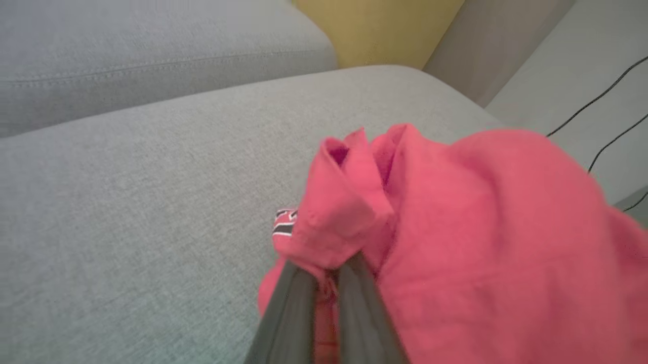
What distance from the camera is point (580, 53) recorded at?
670 millimetres

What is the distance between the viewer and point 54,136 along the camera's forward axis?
169mm

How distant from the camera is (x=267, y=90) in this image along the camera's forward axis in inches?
11.57

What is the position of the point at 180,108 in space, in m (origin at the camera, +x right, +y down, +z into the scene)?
(-0.134, -0.080, 0.228)

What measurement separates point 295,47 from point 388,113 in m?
0.276

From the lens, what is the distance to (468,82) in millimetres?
677

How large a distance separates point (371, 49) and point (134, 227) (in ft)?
1.861

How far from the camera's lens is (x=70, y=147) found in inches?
6.54

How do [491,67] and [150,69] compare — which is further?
[491,67]

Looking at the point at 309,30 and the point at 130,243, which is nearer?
the point at 130,243

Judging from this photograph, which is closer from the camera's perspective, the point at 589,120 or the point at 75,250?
the point at 75,250

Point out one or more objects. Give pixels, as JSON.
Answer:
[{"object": "garment", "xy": [455, 228]}]

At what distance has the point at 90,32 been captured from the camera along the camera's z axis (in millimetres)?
293

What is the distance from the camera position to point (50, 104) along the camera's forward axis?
0.836 ft

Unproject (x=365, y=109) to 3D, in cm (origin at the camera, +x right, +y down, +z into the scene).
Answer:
(5.4, -11.1, 32.4)

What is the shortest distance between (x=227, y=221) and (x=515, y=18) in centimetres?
77.6

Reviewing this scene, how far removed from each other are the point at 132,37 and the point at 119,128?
0.221 metres

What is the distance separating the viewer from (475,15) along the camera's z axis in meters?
0.601
